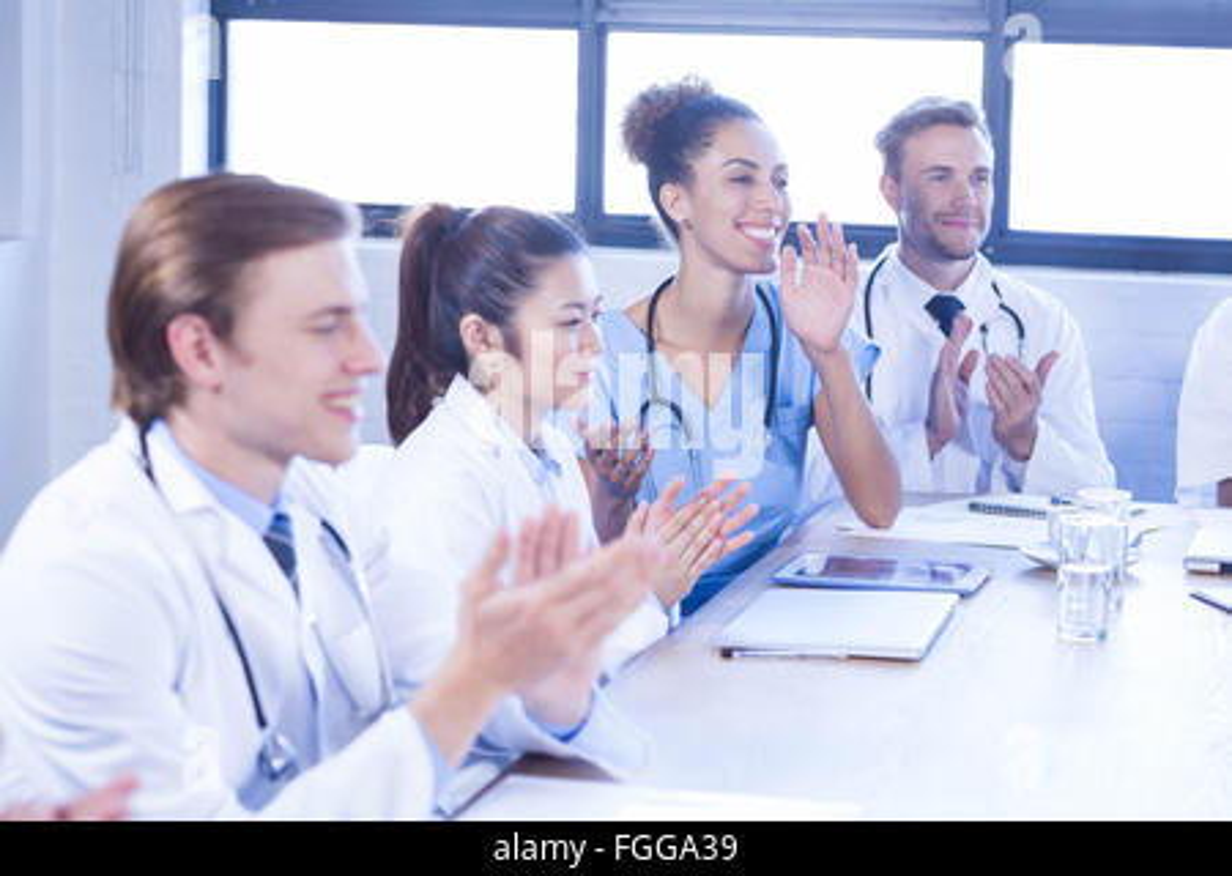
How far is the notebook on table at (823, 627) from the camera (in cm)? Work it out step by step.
Edge pixels: (729, 622), (945, 628)
Actual span ≈ 25.0 cm
Apparent span = √((945 − 729)² + (628 − 622)²) = 216 px
Focal length ≈ 1740 px
Depth = focal length × actual span / apparent span = 1740 × 25.0 / 216 = 201.4 cm
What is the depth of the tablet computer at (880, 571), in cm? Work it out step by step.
Edge pixels: (781, 568), (988, 580)
Actual span ≈ 27.8 cm
Apparent span = √((988 − 781)² + (580 − 568)²) = 207 px
Depth = focal length × actual span / apparent span = 1740 × 27.8 / 207 = 233.7 cm
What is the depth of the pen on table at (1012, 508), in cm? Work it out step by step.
Edge pixels: (967, 505), (1048, 510)
Actual span ≈ 13.4 cm
Apparent span = √((1048 − 967)² + (510 − 505)²) = 81 px
Depth = focal length × actual span / apparent span = 1740 × 13.4 / 81 = 287.9 cm
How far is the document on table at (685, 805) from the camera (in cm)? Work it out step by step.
Edge pixels: (469, 807), (859, 807)
Actual span ≈ 31.4 cm
Apparent span = 859 − 469 = 390 px
Depth = focal length × actual span / apparent span = 1740 × 31.4 / 390 = 140.1 cm
